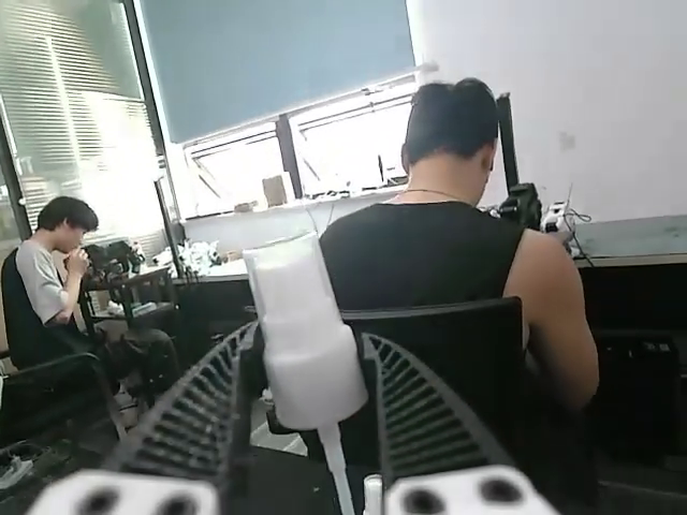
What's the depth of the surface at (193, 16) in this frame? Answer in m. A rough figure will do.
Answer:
Approximately 3.0 metres.
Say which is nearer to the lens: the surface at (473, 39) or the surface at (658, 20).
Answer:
The surface at (658, 20).
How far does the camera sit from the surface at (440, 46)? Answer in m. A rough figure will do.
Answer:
Approximately 2.2 metres.
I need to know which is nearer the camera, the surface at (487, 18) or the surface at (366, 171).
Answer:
The surface at (487, 18).
